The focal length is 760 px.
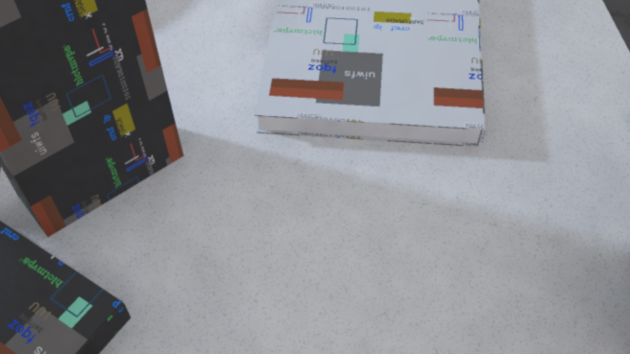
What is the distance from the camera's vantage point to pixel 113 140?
1.312 feet

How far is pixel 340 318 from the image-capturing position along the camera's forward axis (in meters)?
0.384

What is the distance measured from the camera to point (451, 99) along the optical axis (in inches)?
17.75

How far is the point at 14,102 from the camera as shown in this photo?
1.121 feet

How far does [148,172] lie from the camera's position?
0.435m

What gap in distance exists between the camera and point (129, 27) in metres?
0.358

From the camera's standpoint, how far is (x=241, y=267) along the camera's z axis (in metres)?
0.402

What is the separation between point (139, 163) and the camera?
0.426 metres
